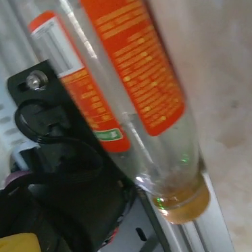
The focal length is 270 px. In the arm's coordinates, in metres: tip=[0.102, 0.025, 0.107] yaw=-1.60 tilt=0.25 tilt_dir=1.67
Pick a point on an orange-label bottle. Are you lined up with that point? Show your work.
Orange-label bottle: pixel (134, 81)
Where the gripper would land: (202, 134)
Error right in the picture ≈ -0.032 m
Error up in the picture ≈ 0.042 m
Picture right, in the arm's axes = (cos(yaw), sin(yaw)) = (cos(-1.60), sin(-1.60)) = (-0.029, -1.000)
Picture up, in the arm's axes = (-sin(yaw), cos(yaw)) = (1.000, -0.029)
Move = error right × picture right + error up × picture up = -0.032 × (-0.029, -1.000) + 0.042 × (1.000, -0.029) = (0.043, 0.031) m
Goal = tip + move = (0.102, 0.025) + (0.043, 0.031) = (0.145, 0.056) m
Distance to move = √(0.043² + 0.031²) = 0.053 m
Lined up (within 0.02 m)? 0.053 ≥ 0.02, so no
